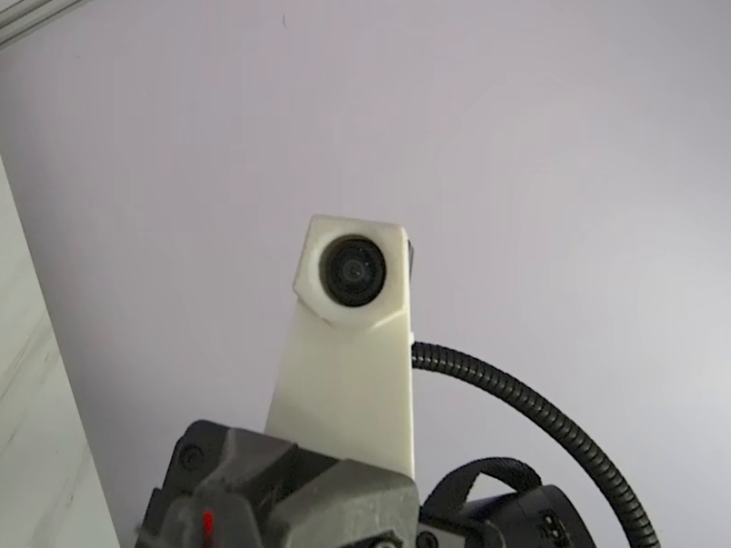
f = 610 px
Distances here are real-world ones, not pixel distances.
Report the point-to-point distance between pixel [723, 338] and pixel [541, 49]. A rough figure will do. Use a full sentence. The straight-line distance between pixel [723, 338] and pixel [541, 49] is 33 cm.
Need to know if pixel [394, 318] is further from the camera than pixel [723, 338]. no
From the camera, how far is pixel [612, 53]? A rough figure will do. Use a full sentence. The camera sees pixel [612, 53] at a depth of 72 cm.
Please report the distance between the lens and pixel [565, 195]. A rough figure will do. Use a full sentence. From the viewpoint of this photo, pixel [565, 195] is 73 cm away.
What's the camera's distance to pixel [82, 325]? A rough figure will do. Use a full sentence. The distance between the lens and pixel [82, 325] is 74 cm.
